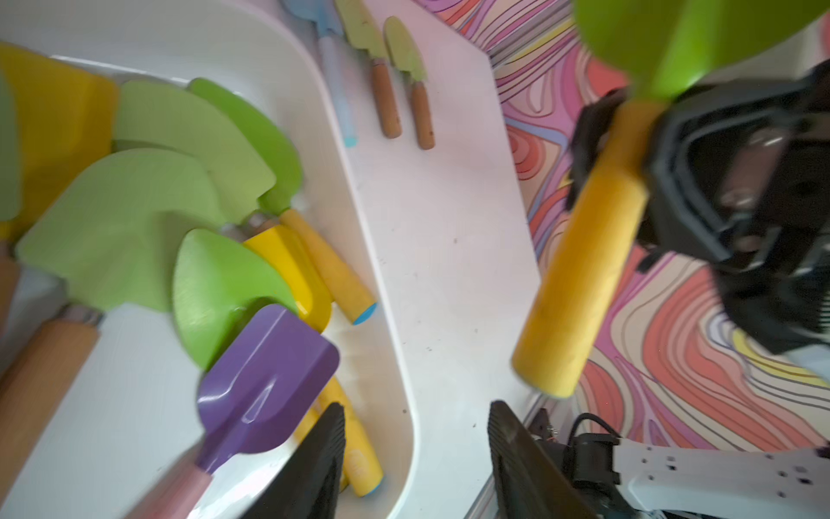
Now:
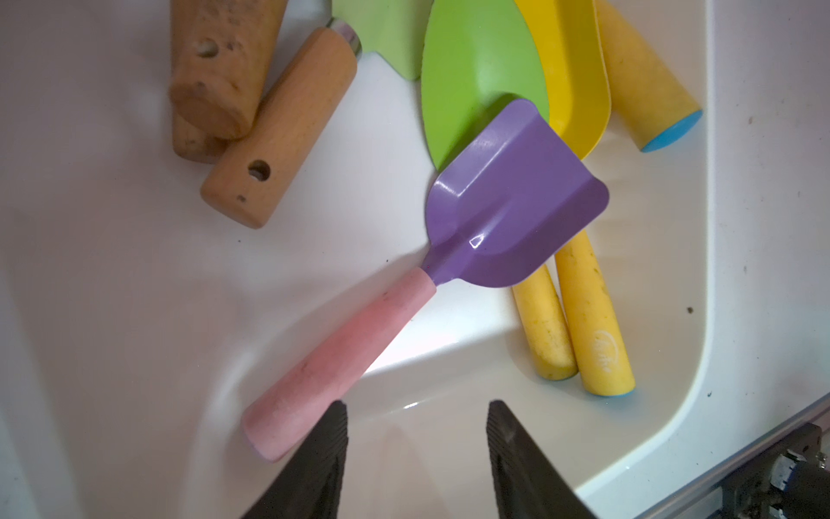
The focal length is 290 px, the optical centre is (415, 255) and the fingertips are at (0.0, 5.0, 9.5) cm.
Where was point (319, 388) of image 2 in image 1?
out of view
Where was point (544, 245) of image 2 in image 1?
[302, 402]
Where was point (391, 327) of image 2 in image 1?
out of view
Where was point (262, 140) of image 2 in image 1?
out of view
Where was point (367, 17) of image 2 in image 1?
[110, 287]
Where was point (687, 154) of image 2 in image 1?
[380, 321]
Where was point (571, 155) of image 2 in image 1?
[313, 332]
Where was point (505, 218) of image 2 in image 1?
[274, 388]
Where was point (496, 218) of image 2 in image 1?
[264, 391]
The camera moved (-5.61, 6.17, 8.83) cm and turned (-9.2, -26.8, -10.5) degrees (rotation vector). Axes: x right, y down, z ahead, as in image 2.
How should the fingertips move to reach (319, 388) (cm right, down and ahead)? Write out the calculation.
Same point in image 1: out of view, so can't triangulate
Depth by eye ≈ 12.9 cm
Right of the camera ≈ -4.3 cm
Down from the camera ≈ 5.5 cm
From the fingertips = (right, down, depth) - fingertips = (-4.3, 5.5, 12.9) - (0.0, 5.0, 9.5) = (-4.3, 0.5, 3.4) cm
Between the fingers? no
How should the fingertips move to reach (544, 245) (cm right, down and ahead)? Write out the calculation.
Same point in image 1: (302, 402)
Lens distortion: small
Without the rotation = (302, 402) rotated by (9.2, 26.8, 10.5) degrees = (427, 330)
Shift in x = 427 - 544 = -117 px
Pixels from centre = 427 - 415 = 12 px
Depth = (focal length · move right - pixels from centre · move ahead) / shift = (290 · (-5.61) - 12 · 8.83) / (-117) = (-1626.9 - 105.96) / (-117) = -1732.86 / (-117) = 14.8 cm
Right of the camera = (x - centre x) · depth / focal length = (544 - 415) · 14.8 / 290 = 6.6 cm
Down from the camera = (y - centre y) · depth / focal length = (245 - 255) · 14.8 / 290 = -0.5 cm
From the fingertips = (right, down, depth) - fingertips = (6.6, -0.5, 14.8) - (0.0, 5.0, 9.5) = (6.6, -5.5, 5.3) cm
Between the fingers? no
